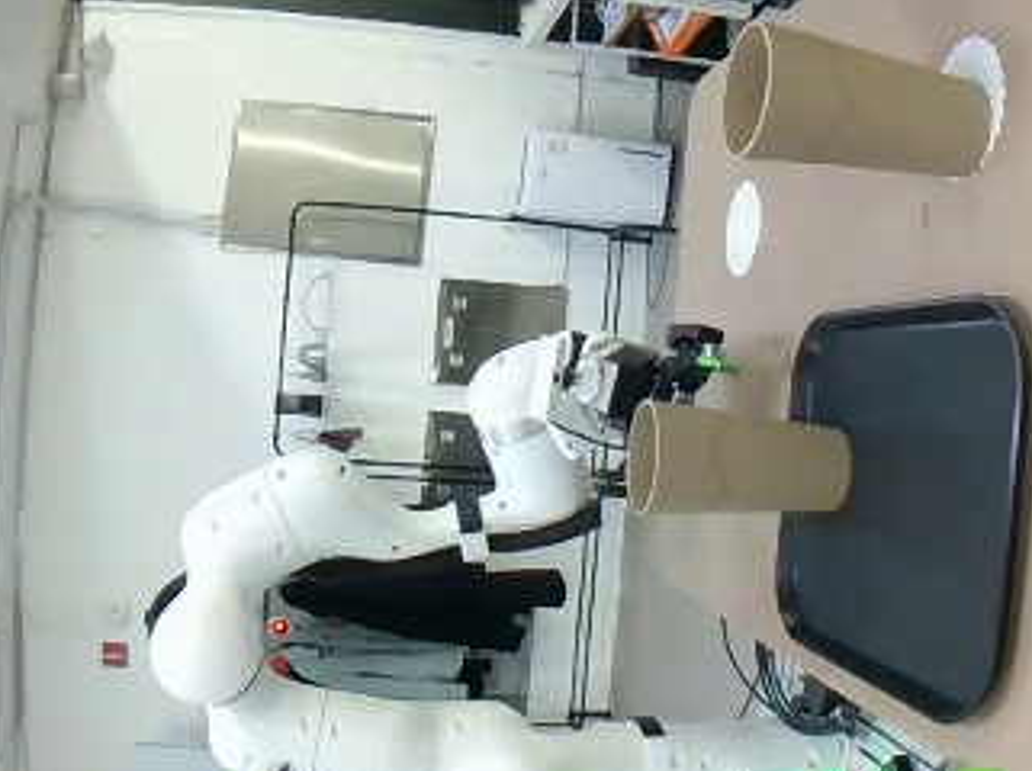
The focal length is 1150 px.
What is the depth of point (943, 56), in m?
0.74
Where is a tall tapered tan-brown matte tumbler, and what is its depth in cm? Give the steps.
Position in the image: (699, 464)
Endpoints: (631, 457), (850, 457)
Apparent span = 850 - 631 = 219 px
Physical span: about 16.8 cm
Distance = focal length * physical span / apparent span = 1150 * 16.8 / 219 = 88.2 cm
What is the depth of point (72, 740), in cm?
466.2
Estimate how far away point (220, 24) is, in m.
4.49
